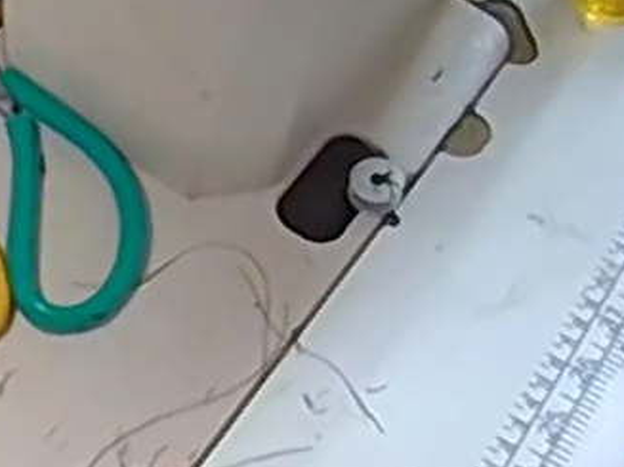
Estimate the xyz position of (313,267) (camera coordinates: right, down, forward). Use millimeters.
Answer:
(1, 13, 492)

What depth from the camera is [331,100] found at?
1.669ft

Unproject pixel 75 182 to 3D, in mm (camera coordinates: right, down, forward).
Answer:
(-91, -20, 493)

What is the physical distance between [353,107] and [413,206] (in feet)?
0.156

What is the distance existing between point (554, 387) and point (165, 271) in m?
0.149

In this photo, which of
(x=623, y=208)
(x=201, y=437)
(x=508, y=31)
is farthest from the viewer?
(x=508, y=31)

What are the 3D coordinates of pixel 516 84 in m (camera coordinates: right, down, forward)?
(0.088, -0.064, 0.546)

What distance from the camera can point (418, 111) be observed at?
536mm

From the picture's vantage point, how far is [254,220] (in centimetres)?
49.9

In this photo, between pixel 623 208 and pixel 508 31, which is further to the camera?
pixel 508 31

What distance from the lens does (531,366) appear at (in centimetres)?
46.7

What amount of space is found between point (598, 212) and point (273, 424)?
0.516 ft

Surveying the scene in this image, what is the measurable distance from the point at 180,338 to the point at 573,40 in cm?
22.6

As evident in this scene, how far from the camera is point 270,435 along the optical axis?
452 millimetres

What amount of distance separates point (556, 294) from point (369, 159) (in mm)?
91

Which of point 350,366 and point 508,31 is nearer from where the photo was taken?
point 350,366

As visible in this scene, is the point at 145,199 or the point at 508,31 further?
the point at 508,31

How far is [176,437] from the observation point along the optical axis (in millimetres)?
450

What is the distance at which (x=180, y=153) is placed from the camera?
0.487m

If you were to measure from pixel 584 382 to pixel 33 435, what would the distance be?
0.642 ft

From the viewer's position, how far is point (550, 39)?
56.2cm

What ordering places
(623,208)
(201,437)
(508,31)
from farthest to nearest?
(508,31) > (623,208) > (201,437)

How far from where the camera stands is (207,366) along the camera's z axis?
463 millimetres
